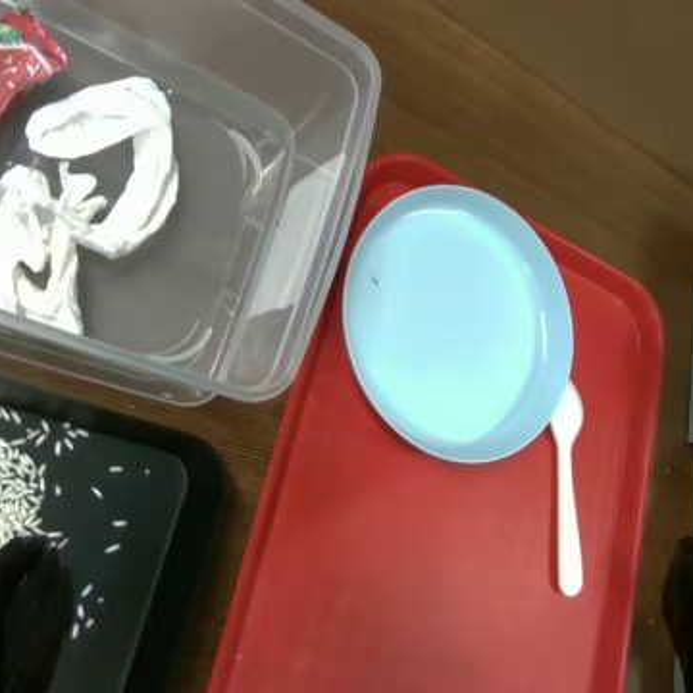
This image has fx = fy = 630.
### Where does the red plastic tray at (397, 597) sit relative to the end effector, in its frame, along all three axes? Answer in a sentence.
The displacement from the fingertips to the red plastic tray at (397, 597) in the end-effector frame is 0.02 m to the right, 0.23 m down and 0.20 m forward.

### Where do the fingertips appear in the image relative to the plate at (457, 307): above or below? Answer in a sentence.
In the image, the fingertips are below the plate at (457, 307).

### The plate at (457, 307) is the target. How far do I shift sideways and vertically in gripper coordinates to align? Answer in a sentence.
It's 0.06 m to the right and 0.09 m down in the gripper's frame.

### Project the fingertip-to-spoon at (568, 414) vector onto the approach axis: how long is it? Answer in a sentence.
Projected onto the approach axis, the distance from the fingertips to the spoon at (568, 414) comes to 0.32 m.

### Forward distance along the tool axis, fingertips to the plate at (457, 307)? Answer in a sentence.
Along where the gripper points, the separation between its tips and the plate at (457, 307) is 0.33 m.

